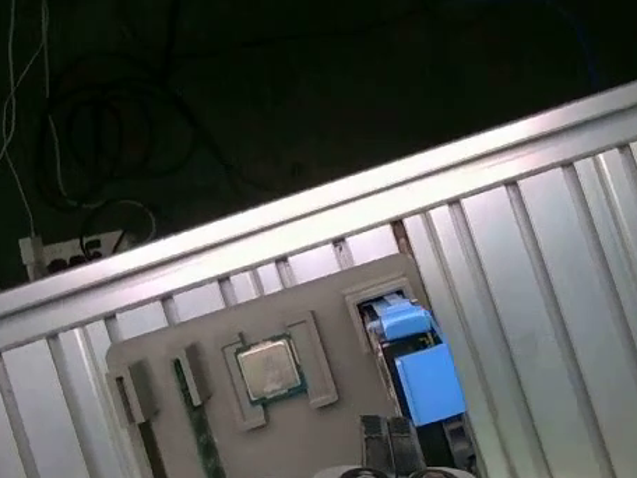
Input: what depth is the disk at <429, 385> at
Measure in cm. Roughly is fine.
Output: 20 centimeters from the camera.
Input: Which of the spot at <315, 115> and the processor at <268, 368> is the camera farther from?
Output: The spot at <315, 115> is further.
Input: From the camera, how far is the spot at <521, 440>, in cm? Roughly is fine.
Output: Somewhere near 35 centimeters.
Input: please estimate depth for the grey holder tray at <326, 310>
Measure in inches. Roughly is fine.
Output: Depth: 14 inches.
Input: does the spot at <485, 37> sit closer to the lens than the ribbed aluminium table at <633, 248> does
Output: no
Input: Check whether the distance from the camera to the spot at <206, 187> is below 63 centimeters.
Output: no
